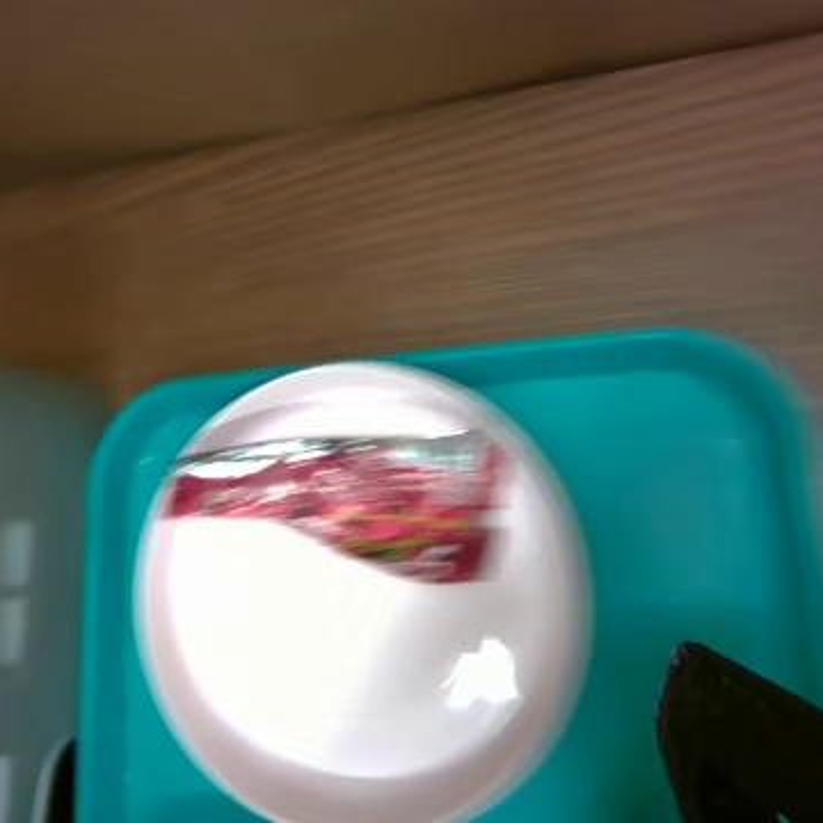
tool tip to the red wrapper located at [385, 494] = 205 mm.
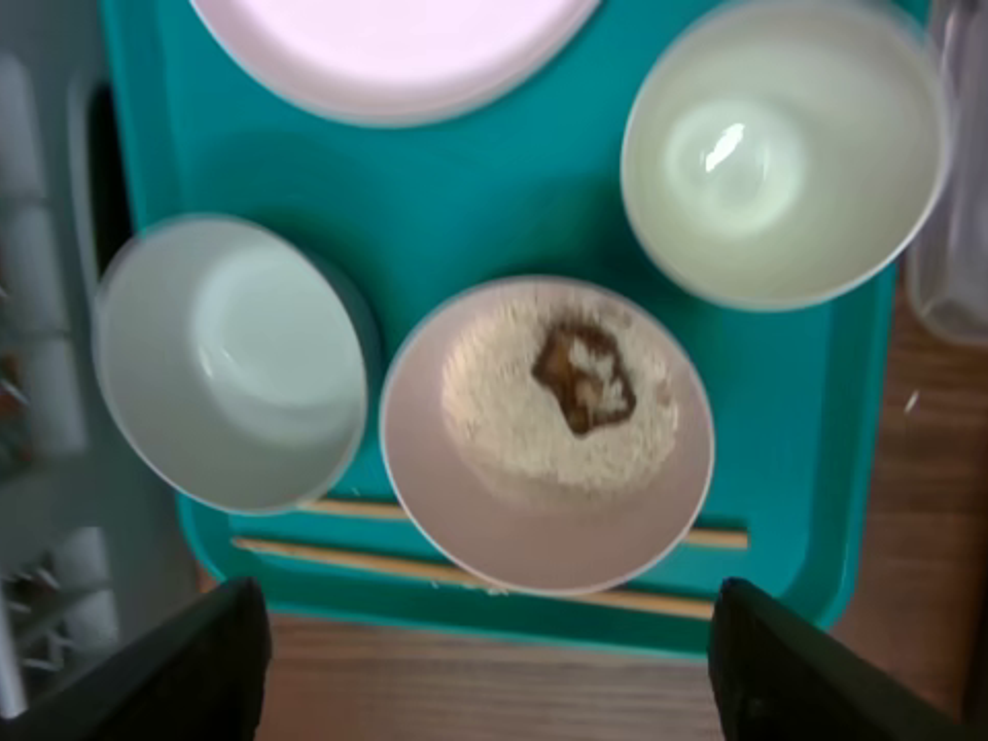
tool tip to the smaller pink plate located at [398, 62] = 227 mm.
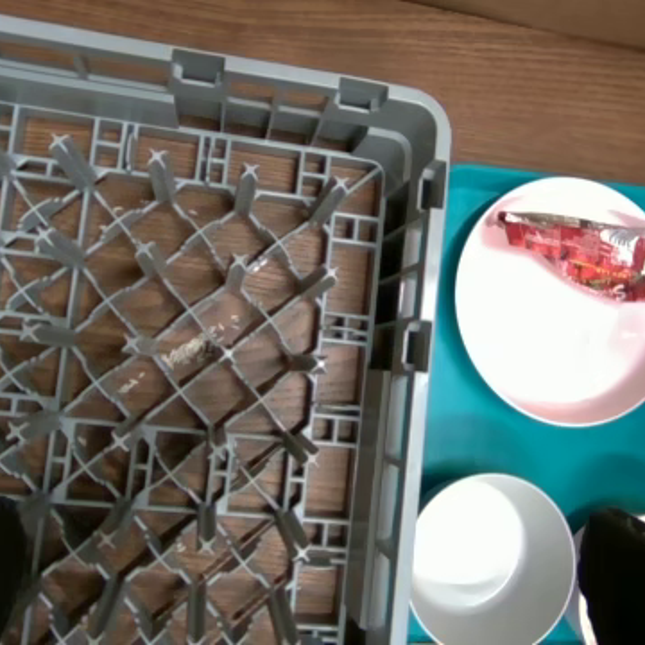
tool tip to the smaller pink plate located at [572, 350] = 409 mm.
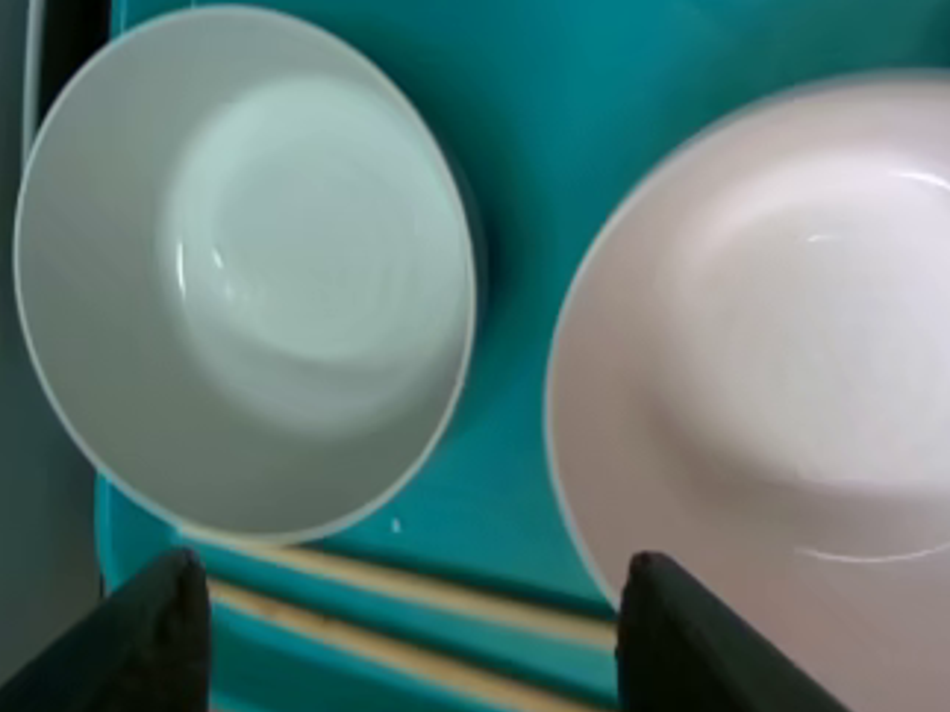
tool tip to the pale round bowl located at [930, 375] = 150 mm.
